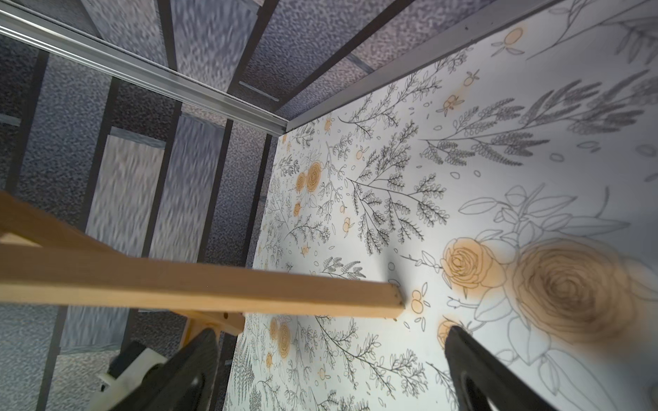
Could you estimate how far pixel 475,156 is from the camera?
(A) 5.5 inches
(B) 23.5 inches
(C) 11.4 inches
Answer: A
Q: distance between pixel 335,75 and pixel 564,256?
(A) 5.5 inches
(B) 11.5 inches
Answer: B
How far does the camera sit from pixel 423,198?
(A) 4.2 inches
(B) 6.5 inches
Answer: B
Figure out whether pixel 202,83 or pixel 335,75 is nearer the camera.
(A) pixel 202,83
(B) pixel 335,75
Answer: B
